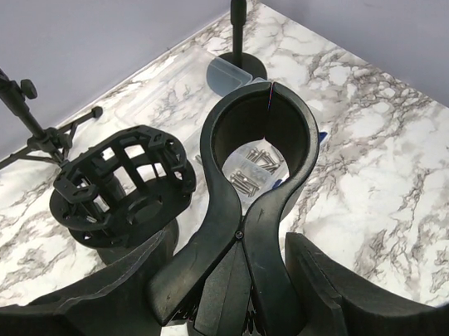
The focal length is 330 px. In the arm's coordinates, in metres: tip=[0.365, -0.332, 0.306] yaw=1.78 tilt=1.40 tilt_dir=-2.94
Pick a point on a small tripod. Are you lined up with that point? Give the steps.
Small tripod: pixel (51, 140)
Where the gripper would land if it went straight down: (233, 241)
Error right in the picture ≈ -0.247 m
Error up in the picture ≈ 0.230 m
Picture right, in the arm's axes = (cos(yaw), sin(yaw)) = (cos(1.78), sin(1.78)) = (-0.208, 0.978)
Picture up, in the arm's axes = (-sin(yaw), cos(yaw)) = (-0.978, -0.208)
Move = error right * picture right + error up * picture up = -0.247 * (-0.208, 0.978) + 0.230 * (-0.978, -0.208) = (-0.174, -0.289) m
Target = tip + move = (0.365, -0.332) + (-0.174, -0.289) = (0.191, -0.621) m
Distance to move = sqrt((-0.174)^2 + (-0.289)^2) = 0.337 m
Lined up (within 0.02 m)? 0.337 >= 0.02, so no
